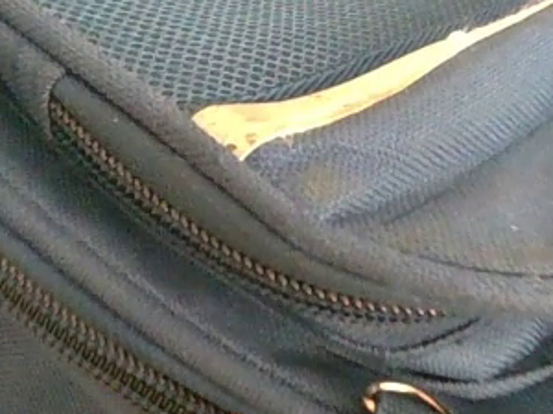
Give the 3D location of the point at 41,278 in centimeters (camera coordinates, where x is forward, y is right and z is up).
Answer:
(10.4, -3.5, -1.1)

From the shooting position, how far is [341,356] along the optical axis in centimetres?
10.2

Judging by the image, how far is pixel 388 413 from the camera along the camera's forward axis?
0.331 ft

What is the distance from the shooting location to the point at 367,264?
9.7 centimetres

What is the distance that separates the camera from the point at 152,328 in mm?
100

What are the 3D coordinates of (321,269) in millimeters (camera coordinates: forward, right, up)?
(97, 6, -9)

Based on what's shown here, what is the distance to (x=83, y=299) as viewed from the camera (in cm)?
10.3

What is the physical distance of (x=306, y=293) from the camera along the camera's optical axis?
0.326 feet

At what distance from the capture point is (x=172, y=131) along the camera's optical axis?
99 millimetres

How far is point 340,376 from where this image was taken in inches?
4.05

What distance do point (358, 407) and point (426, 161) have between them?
41mm

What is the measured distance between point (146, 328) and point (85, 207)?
0.81 inches

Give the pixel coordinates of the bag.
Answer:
[216,0]

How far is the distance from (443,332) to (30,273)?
0.201ft

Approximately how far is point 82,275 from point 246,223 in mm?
26
